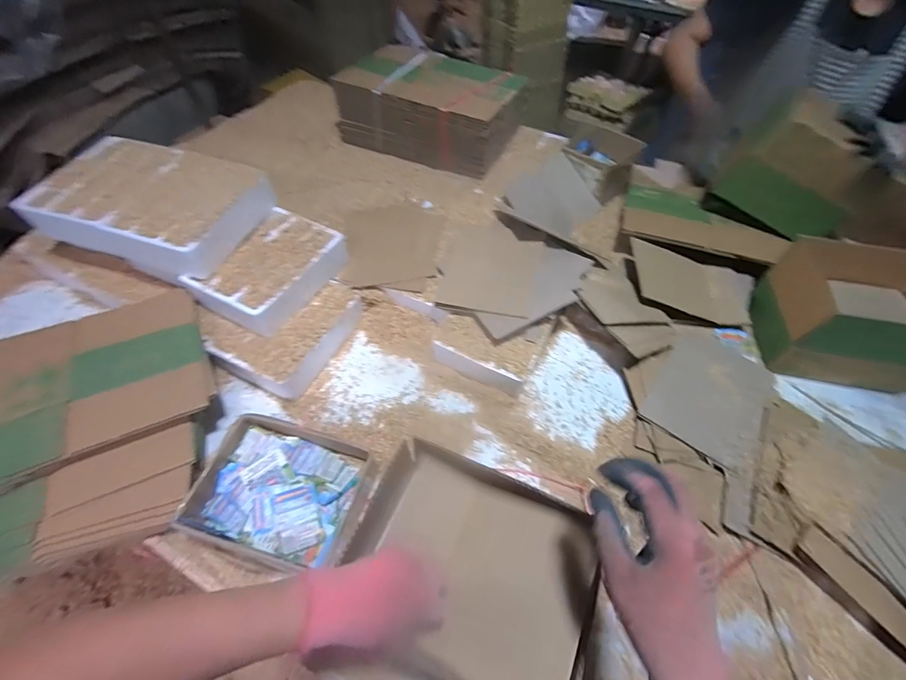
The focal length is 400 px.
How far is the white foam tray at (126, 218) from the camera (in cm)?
76.6
